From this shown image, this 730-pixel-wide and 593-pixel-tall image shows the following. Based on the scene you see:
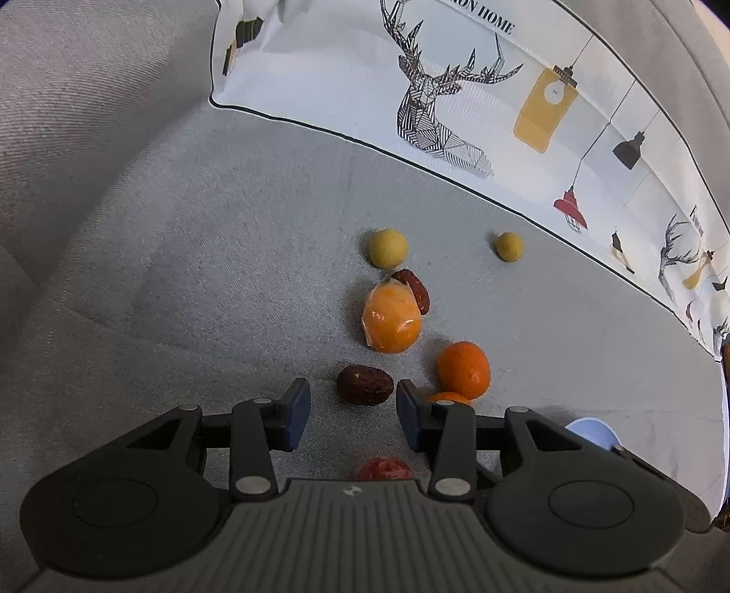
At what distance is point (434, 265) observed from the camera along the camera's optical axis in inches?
10.13

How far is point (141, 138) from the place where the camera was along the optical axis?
157 millimetres

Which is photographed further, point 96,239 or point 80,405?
point 96,239

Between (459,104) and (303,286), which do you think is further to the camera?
(459,104)

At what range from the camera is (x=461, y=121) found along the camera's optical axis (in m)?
0.34

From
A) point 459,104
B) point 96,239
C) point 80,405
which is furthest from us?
point 459,104

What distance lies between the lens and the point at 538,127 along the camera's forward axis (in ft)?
1.15

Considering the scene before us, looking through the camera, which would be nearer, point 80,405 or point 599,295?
point 80,405

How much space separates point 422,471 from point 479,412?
6.4 centimetres

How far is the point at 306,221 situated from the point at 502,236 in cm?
17.7

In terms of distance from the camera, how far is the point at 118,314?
6.13 inches

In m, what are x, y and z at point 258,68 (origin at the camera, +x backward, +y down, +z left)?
(-0.268, -0.234, 0.096)

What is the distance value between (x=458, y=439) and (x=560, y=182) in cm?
45.4

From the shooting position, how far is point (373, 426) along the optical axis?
19.1 cm

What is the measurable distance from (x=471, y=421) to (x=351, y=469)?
0.11 meters

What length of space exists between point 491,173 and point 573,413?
0.892 ft

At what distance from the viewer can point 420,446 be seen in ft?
0.32

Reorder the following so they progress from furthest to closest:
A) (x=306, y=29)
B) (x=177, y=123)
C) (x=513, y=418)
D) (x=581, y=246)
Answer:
(x=581, y=246)
(x=306, y=29)
(x=177, y=123)
(x=513, y=418)

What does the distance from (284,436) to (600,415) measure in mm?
343

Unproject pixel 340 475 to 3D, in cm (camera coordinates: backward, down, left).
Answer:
(-17.0, 9.5, 0.8)

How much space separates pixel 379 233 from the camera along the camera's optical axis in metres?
0.22

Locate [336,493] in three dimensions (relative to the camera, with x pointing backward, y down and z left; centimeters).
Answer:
(-5.9, 3.7, 0.4)

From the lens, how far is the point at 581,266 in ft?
1.17
